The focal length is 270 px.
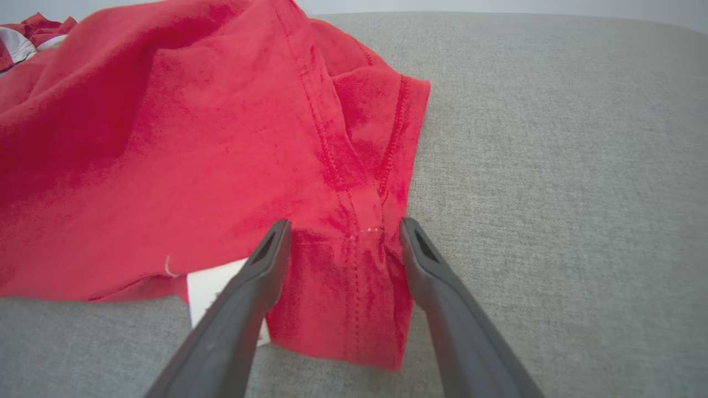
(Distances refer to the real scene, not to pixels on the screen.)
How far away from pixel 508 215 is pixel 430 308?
0.235ft

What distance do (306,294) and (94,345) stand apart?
97mm

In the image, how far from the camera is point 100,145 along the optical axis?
15.1 cm

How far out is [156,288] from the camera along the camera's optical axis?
0.12m

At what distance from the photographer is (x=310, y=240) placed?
119 millimetres

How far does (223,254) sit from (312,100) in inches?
3.72

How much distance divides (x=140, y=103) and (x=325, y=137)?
119 mm

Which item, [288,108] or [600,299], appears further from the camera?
[288,108]

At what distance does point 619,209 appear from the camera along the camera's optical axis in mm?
121

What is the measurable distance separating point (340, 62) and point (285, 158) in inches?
3.05

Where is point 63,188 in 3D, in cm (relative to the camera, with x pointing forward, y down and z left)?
(14.5, -1.7, 16.3)

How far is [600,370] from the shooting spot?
0.09 meters

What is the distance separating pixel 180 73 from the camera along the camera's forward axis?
164mm

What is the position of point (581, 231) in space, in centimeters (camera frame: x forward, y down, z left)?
(11.7, 0.6, -10.1)

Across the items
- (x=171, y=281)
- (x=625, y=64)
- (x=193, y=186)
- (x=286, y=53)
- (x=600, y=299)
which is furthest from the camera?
(x=625, y=64)

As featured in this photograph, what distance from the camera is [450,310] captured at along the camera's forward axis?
0.237 ft

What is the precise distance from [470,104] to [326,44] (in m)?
0.10

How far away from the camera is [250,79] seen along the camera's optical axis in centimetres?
16.5

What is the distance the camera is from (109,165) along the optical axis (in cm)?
15.4

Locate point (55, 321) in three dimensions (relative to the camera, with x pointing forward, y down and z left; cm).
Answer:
(12.0, 4.9, 14.1)

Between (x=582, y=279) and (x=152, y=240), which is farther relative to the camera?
(x=152, y=240)

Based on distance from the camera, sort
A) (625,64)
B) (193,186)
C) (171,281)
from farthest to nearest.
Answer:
(625,64) → (193,186) → (171,281)

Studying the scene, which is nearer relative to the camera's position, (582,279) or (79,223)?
(582,279)
